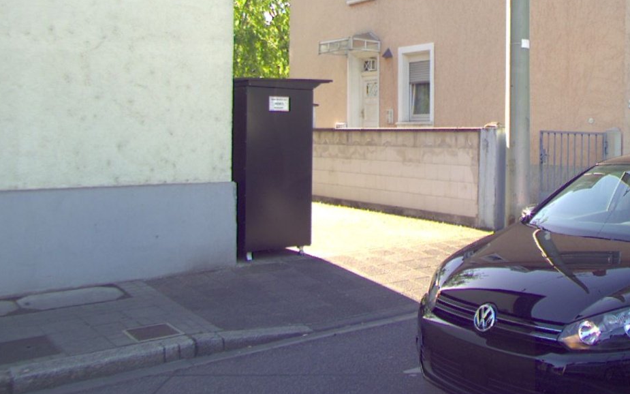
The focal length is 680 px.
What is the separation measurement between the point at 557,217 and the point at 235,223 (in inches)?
151

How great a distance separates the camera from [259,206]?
7.63m

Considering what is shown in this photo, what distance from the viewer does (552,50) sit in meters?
12.7

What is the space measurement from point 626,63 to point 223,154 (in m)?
7.87

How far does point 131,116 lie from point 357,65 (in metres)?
12.2

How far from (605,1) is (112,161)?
9246mm

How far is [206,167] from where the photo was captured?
23.8ft

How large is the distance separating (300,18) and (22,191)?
15181 millimetres

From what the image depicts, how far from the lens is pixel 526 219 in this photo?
14.9ft

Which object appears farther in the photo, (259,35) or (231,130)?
(259,35)

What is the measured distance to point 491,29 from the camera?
14.0 meters

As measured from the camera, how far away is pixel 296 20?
2059 cm

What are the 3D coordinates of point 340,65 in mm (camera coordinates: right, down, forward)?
(722, -3525, 18788)

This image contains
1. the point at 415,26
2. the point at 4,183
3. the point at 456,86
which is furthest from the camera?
the point at 415,26

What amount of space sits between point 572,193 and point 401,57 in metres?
12.3

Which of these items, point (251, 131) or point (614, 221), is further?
point (251, 131)

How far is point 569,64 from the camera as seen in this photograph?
1238 cm

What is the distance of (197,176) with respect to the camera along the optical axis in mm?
7211

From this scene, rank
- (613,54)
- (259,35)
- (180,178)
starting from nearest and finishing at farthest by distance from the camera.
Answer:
(180,178) < (613,54) < (259,35)

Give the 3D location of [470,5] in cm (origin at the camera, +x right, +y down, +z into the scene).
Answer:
(343, -407, 1443)

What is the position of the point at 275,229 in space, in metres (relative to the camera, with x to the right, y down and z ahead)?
(-0.43, 0.34, 7.75)

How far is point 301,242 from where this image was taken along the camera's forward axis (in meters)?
8.01
